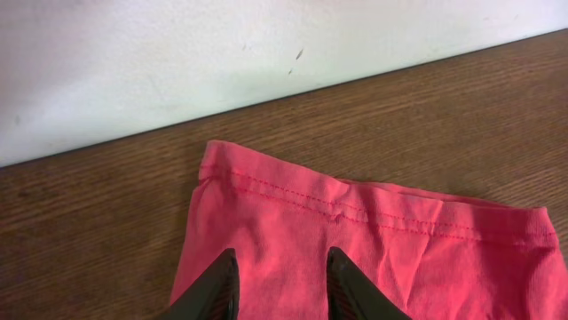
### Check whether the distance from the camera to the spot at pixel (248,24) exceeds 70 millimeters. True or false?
true

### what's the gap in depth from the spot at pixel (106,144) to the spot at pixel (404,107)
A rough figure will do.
approx. 29 millimeters

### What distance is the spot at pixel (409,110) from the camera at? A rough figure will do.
approx. 172 millimeters

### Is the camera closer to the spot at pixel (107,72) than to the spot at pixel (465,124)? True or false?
true

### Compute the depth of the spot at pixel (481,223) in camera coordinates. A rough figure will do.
approx. 152 millimeters

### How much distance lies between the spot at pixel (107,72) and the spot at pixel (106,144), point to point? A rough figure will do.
approx. 54 millimeters

